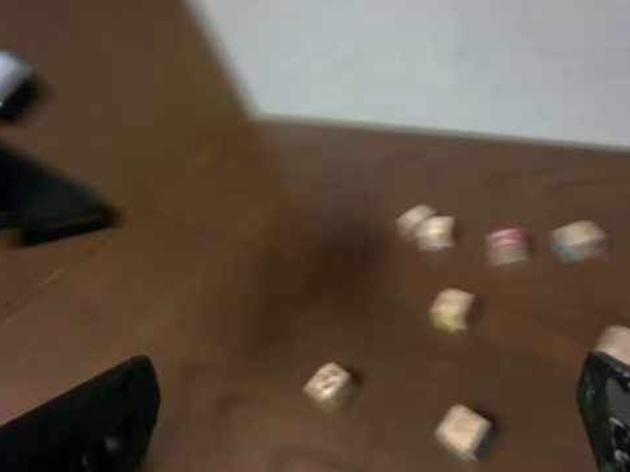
Query: Forward distance along the gripper's axis, fingertips to the red-faced cube at (508, 240)?
Options: 13.0 cm | 38.2 cm | 7.6 cm | 22.3 cm
Result: 38.2 cm
Query: Which direction and how far sideways to align the fingertips with the red-faced cube at (508, 240)?
Options: left by 17.2 cm | right by 17.2 cm
Result: right by 17.2 cm
